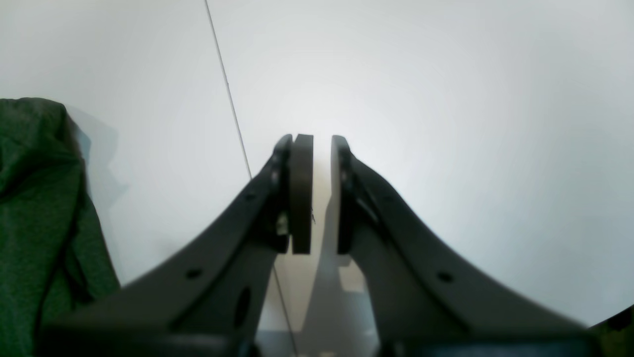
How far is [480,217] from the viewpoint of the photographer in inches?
6.99

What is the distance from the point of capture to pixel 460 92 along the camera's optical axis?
186mm

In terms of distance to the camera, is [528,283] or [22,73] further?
[22,73]

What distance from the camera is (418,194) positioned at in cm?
18.2

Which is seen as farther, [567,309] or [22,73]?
[22,73]

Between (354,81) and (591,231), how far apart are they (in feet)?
0.597

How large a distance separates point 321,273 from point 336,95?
12.4 cm

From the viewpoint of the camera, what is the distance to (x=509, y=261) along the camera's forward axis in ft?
0.570

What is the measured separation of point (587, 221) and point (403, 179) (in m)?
0.119

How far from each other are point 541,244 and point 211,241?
202 mm

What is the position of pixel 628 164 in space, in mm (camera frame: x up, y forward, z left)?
(9, 171, -201)

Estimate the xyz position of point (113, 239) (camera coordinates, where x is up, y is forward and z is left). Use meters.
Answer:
(-0.045, 0.200, 0.152)

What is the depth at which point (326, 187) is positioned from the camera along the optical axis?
188 mm

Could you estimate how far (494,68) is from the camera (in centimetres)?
18.5

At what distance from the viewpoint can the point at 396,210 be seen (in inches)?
3.08

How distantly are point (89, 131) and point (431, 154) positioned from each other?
0.257 meters

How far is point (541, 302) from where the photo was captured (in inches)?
6.70

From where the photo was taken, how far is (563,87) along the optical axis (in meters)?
0.180

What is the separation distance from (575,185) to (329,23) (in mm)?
199

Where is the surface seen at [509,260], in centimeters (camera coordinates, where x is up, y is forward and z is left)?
(-5.2, 17.4, -12.4)
